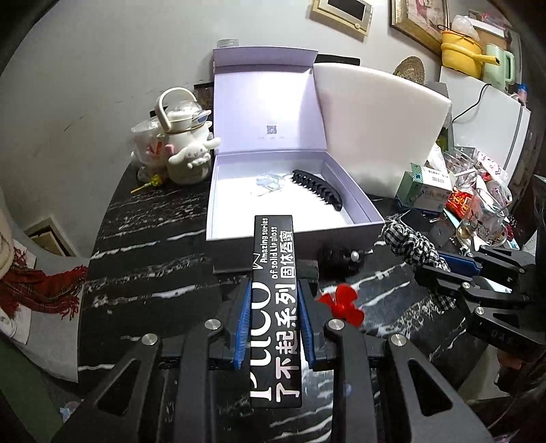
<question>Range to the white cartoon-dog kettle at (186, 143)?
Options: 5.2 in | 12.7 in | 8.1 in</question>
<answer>12.7 in</answer>
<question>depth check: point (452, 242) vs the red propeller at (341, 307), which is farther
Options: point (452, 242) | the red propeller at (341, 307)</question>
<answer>point (452, 242)</answer>
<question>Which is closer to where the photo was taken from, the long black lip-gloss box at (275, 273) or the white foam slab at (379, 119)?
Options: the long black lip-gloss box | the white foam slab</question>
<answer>the long black lip-gloss box</answer>
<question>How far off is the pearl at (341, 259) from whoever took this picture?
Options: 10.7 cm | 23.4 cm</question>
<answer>23.4 cm</answer>
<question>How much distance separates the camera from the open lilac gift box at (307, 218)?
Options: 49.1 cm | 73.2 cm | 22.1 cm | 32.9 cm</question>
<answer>32.9 cm</answer>
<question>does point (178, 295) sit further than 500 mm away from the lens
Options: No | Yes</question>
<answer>No</answer>
